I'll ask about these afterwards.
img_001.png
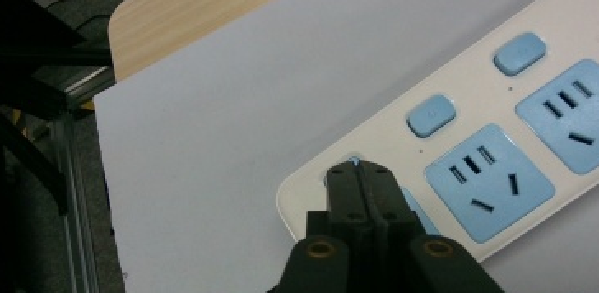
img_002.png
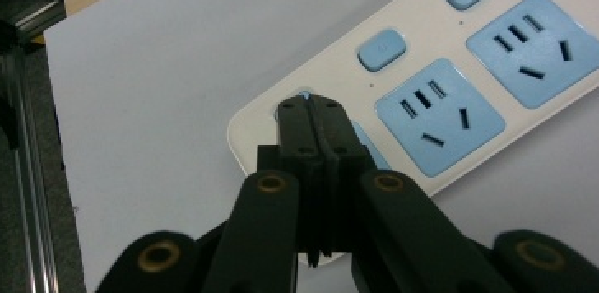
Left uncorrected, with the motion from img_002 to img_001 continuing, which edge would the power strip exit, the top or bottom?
bottom
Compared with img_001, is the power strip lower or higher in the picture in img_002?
higher
